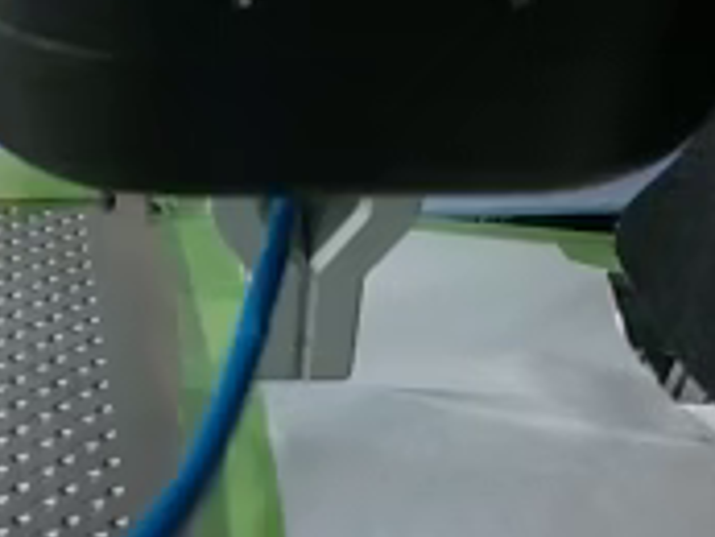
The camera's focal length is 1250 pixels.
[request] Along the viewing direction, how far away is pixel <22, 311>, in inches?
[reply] That's 24.9 in.
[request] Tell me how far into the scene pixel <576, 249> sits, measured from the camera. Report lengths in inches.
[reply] About 34.8 in.
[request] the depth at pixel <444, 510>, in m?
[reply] Roughly 0.585 m.
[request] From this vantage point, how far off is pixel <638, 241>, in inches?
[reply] Pixel <638, 241> sits about 34.4 in away.
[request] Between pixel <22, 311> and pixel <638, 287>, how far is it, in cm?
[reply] 41.9 cm or so.
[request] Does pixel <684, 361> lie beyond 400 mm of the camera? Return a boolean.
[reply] True
